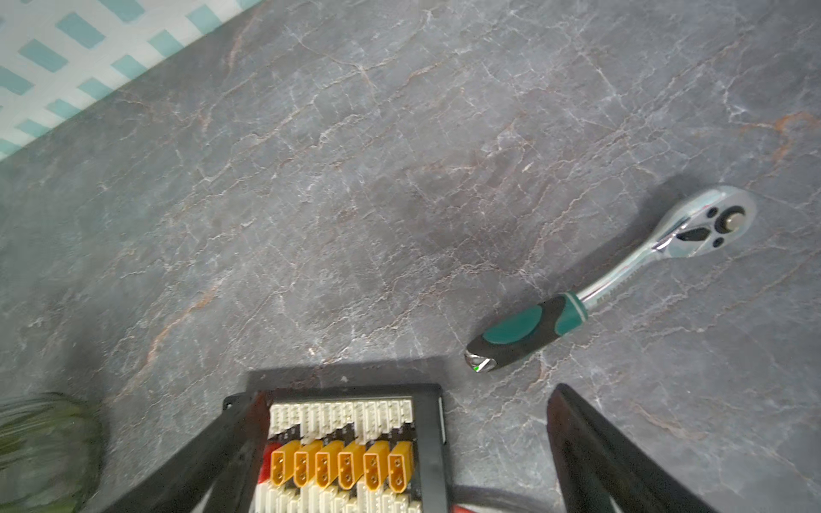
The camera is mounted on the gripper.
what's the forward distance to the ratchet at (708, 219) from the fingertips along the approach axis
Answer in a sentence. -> The axial distance from the jaws to the ratchet at (708, 219) is 67 mm.
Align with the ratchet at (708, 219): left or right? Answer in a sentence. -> The side of the gripper that the ratchet at (708, 219) is on is the right.
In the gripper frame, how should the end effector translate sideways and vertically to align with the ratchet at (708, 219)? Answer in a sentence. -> To center the ratchet at (708, 219) on the tool axis, the gripper moves 145 mm right and 38 mm up.
